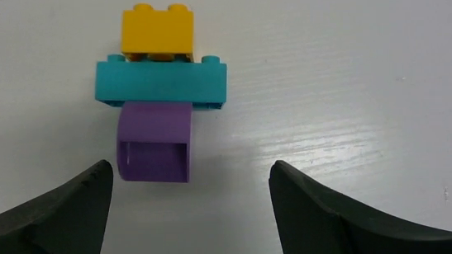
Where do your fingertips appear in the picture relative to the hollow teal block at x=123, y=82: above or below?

below

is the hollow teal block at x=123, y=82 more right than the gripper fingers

no

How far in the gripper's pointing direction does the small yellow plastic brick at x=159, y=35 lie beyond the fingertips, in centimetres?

around 4.2 cm

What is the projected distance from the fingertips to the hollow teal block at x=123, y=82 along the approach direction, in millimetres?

around 35 mm

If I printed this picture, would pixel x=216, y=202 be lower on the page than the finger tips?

yes

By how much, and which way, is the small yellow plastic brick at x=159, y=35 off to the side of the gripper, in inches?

left: 0.5 in

